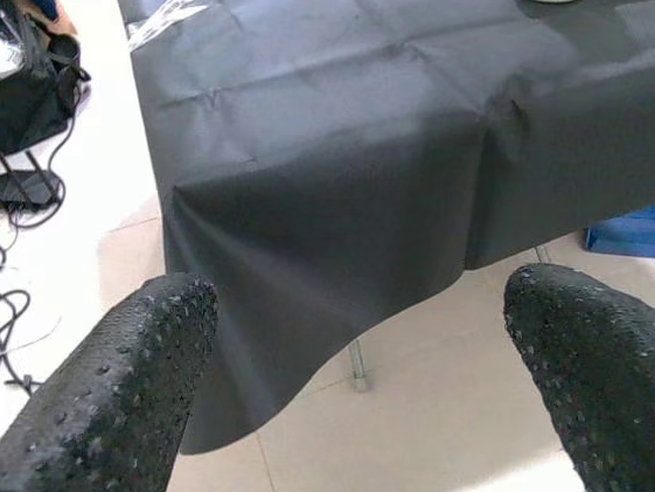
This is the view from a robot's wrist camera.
Input: In three-dimensional space, how far apart are the spot at [47, 476] and the spot at [180, 284]? Answer in cm. Answer in JSON.
Output: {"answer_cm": 4.2}
Input: Estimate the true distance between the spot at [51, 182] and the spot at [383, 53]. Answer in cm. Answer in JSON.
Output: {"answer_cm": 107.8}
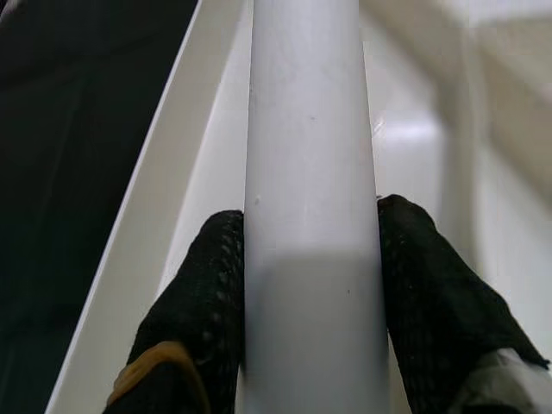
Input: In three-dimensional space, how far apart are the spot at [373, 313] and the loose leg at [310, 198]? Answer in cm. Answer in JSON.
Output: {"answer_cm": 2.8}
Input: Estimate the true distance between the spot at [229, 367] and the spot at [270, 65]. Answer in cm. Answer in JSON.
Output: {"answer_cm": 7.3}
